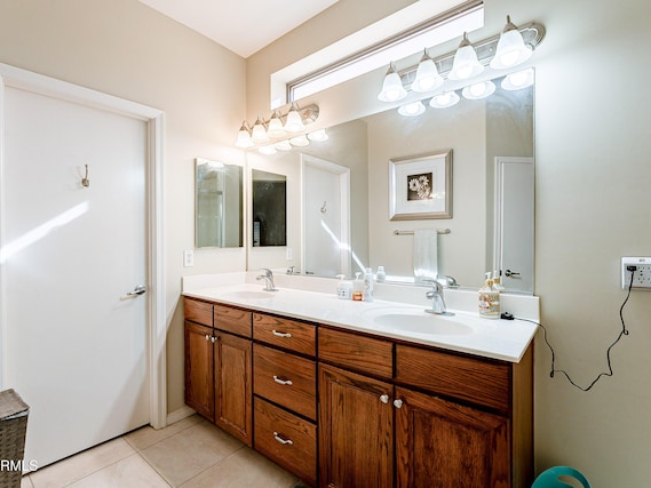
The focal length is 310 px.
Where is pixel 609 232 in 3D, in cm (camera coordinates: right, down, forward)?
(111, -5, 125)

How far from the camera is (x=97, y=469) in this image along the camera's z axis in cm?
168

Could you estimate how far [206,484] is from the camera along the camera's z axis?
1.59 m

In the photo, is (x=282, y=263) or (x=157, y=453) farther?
(x=282, y=263)

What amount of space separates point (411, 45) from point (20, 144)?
86.9 inches

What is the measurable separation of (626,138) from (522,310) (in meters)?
0.77

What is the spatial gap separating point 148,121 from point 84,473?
6.81 feet

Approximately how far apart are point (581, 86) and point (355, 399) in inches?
62.6

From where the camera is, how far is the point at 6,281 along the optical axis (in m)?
1.55

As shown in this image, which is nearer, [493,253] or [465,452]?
[465,452]

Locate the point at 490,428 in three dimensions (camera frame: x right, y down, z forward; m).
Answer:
(0.52, 0.58, 1.00)

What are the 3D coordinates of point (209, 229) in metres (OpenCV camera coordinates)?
(-0.87, -0.11, 2.35)

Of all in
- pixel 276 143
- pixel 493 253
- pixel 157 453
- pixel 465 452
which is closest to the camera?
pixel 465 452

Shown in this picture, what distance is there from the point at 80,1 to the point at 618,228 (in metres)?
2.85

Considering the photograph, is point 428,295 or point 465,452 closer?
point 465,452

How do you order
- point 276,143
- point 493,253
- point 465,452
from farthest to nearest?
point 276,143
point 493,253
point 465,452

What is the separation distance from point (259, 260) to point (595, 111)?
2190 millimetres

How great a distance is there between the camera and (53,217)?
1.70 m

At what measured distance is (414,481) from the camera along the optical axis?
3.79 ft

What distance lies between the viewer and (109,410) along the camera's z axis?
1915 millimetres

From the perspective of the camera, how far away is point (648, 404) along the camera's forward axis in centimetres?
118

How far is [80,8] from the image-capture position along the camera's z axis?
5.67 ft

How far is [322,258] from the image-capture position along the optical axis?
219 cm
